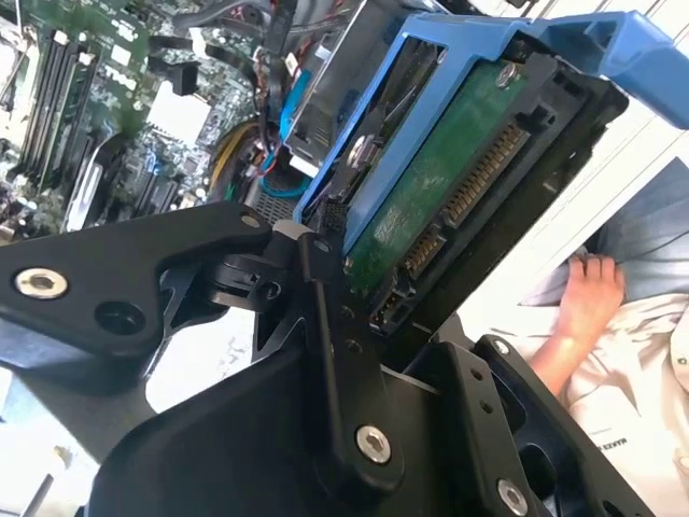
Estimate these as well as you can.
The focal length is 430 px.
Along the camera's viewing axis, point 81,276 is 0.07 m out.
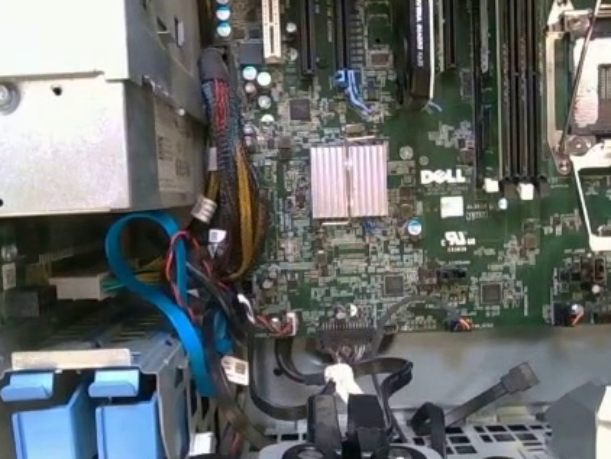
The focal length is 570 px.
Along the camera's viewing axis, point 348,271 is 0.34 m out.
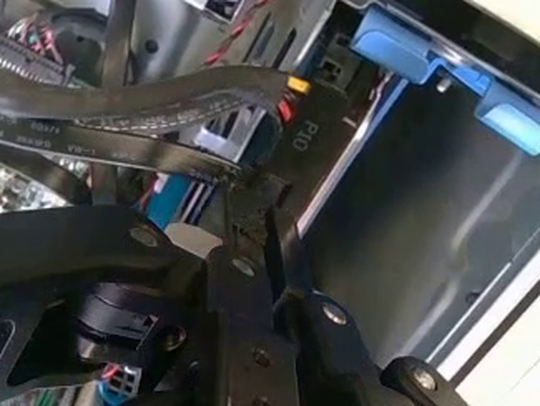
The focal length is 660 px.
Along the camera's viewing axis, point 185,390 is 0.09 m out.
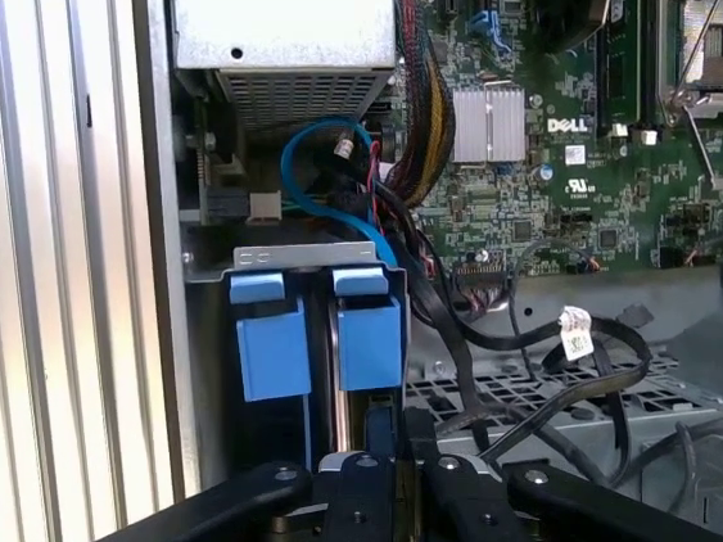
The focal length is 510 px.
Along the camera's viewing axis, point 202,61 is 0.14 m out.
